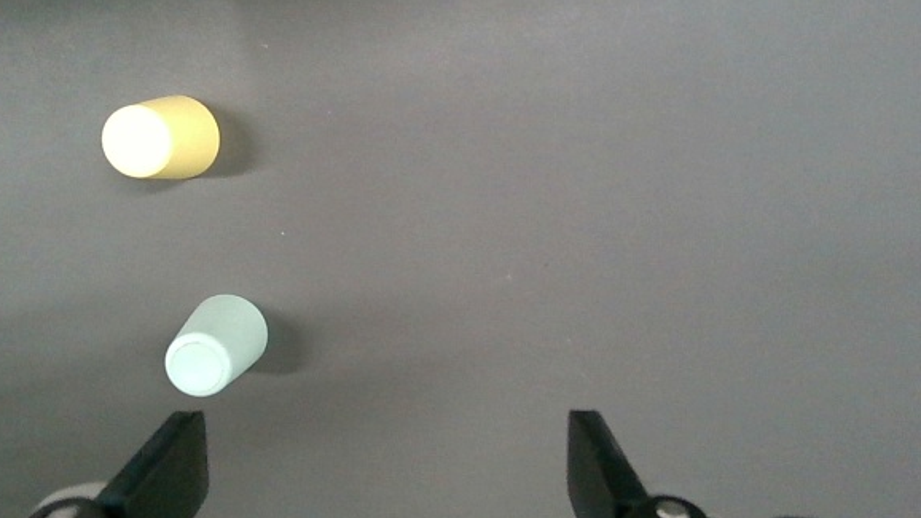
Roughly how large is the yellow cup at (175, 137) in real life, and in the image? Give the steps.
True span ≈ 10.0 cm
Opposite edges: (102, 137), (219, 137)
Apparent span = 219 - 102 = 117 px
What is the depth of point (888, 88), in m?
0.556
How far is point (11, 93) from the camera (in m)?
0.559
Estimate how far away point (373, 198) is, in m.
0.574
